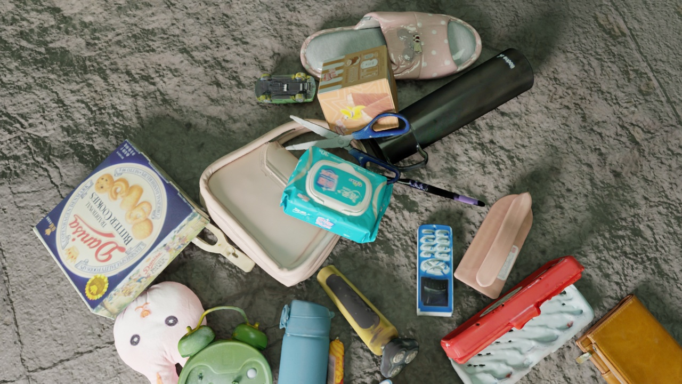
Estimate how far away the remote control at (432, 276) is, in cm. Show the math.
Edges: (434, 224), (434, 316)
Real size across the line of sight ≈ 12.7 cm
Apparent size = 316 − 224 = 92 px
Focal length ≈ 490 px
Depth = focal length × real size ÷ apparent size = 490 × 12.7 ÷ 92 = 67.6 cm
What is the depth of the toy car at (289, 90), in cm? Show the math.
Edges: (255, 89), (316, 87)
Real size across the line of sight ≈ 9.2 cm
Apparent size = √((316 − 255)² + (89 − 87)²) = 61 px
Depth = focal length × real size ÷ apparent size = 490 × 9.2 ÷ 61 = 73.9 cm
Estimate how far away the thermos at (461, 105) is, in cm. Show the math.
Edges: (372, 151), (529, 62)
Real size across the line of sight ≈ 25.9 cm
Apparent size = √((529 − 372)² + (151 − 62)²) = 180 px
Depth = focal length × real size ÷ apparent size = 490 × 25.9 ÷ 180 = 70.5 cm
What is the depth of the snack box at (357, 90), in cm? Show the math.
Edges: (358, 51), (358, 130)
Real size across the line of sight ≈ 10.9 cm
Apparent size = 130 − 51 = 79 px
Depth = focal length × real size ÷ apparent size = 490 × 10.9 ÷ 79 = 67.6 cm
